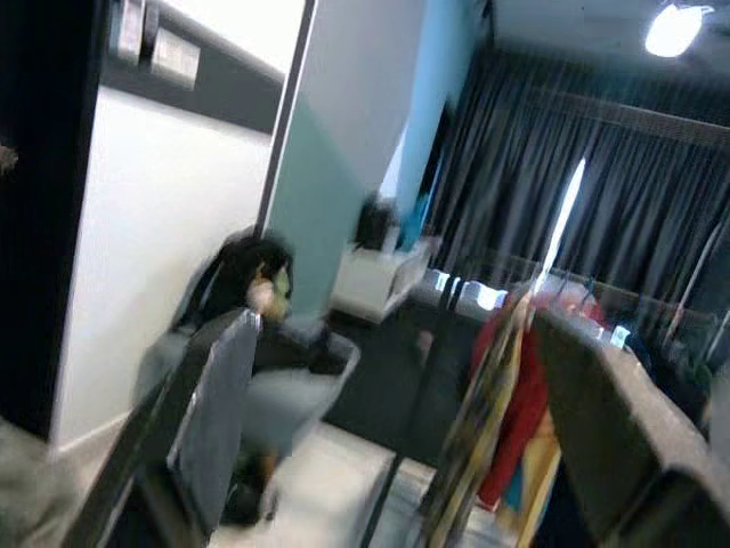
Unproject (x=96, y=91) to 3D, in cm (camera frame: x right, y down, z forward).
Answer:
(-57.4, -38.6, 97.8)

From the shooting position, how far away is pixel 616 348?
84 mm

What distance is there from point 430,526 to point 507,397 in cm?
42.2

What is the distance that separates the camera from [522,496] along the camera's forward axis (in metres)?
1.06

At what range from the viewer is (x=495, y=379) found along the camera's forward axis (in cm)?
108.6

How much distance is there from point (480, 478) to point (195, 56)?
49.83 inches

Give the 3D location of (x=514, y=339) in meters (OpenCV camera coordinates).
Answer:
(0.348, 0.155, 1.083)

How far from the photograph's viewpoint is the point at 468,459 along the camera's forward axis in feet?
3.56

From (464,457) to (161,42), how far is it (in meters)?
1.22

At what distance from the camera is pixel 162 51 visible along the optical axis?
1.10m

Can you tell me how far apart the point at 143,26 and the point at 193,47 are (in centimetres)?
16.7

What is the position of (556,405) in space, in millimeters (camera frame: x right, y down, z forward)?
(39, 27, 95)

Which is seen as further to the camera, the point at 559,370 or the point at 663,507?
the point at 559,370

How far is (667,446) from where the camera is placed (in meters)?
0.07

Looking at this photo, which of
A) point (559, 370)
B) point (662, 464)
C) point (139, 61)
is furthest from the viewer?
point (139, 61)

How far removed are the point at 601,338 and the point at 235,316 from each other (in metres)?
0.08

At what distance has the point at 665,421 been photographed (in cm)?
7.0

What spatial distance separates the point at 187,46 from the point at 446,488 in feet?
4.24

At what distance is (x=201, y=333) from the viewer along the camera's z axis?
0.303 ft

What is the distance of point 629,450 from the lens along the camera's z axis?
2.77 inches

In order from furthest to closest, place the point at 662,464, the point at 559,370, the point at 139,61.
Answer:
the point at 139,61, the point at 559,370, the point at 662,464

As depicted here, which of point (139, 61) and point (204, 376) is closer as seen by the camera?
point (204, 376)
